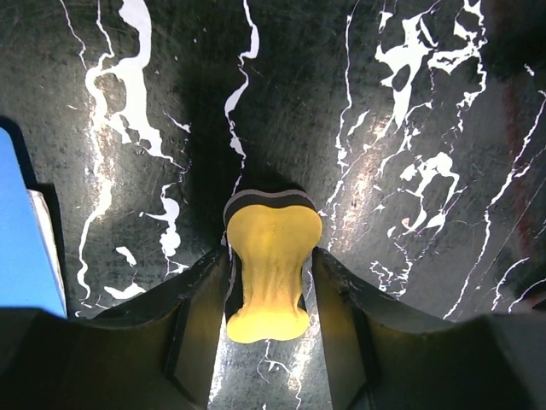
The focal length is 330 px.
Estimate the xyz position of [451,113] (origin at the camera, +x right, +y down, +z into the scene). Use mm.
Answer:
(74, -40, 138)

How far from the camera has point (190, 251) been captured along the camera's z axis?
148 millimetres

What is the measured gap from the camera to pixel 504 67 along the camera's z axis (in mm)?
132

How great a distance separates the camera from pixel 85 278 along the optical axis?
0.146 metres

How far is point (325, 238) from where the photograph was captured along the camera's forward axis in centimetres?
15.7

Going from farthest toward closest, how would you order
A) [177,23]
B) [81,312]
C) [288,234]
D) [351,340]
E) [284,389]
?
[284,389]
[81,312]
[288,234]
[177,23]
[351,340]

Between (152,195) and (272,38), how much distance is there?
74 millimetres

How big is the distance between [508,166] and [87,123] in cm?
18.1

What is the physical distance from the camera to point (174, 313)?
0.240 ft

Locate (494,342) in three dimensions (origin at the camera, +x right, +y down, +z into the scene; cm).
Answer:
(2.1, 1.3, 3.1)

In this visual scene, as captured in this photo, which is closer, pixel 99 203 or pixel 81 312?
pixel 99 203

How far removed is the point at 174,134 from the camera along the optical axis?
123 millimetres

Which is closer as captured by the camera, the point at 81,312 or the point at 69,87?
the point at 69,87

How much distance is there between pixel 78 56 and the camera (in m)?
0.107

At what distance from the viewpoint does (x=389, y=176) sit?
0.483ft

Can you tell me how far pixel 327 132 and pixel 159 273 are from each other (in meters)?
0.097

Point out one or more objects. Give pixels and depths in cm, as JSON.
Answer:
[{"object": "yellow foam eraser", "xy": [269, 282], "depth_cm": 13.6}]

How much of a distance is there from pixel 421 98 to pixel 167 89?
9.8 cm
